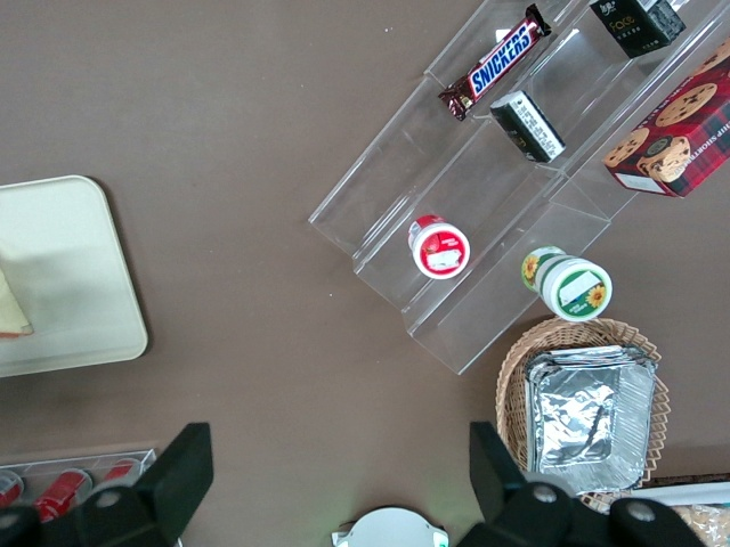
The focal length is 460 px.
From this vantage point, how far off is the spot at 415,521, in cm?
71.7 cm
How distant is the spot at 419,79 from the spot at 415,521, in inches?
25.5 in
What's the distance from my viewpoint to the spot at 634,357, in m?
0.579 m
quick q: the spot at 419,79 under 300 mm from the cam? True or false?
False
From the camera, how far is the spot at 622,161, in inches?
18.4 in
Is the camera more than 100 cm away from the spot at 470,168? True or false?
False
